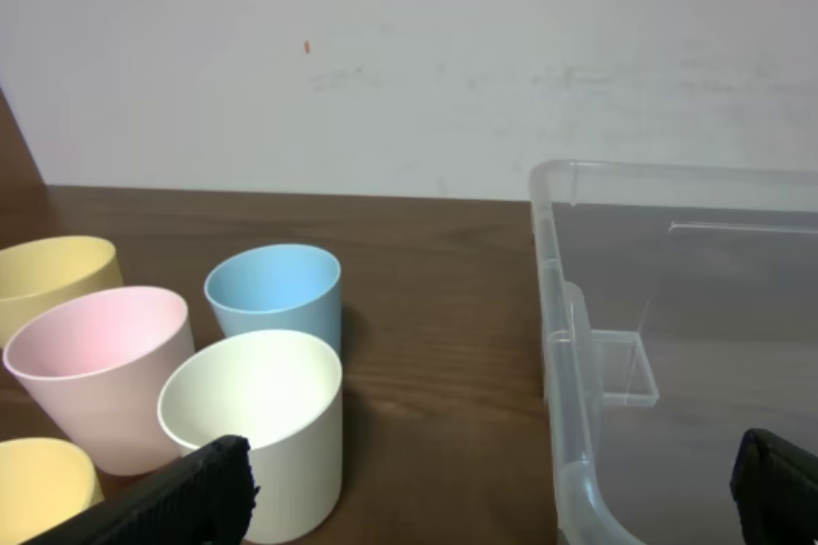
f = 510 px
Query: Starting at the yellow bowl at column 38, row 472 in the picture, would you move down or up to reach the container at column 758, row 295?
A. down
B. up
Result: B. up
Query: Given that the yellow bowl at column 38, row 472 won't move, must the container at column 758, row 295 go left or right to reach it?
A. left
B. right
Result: A. left
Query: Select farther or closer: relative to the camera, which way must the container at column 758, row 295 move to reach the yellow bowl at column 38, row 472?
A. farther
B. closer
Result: B. closer
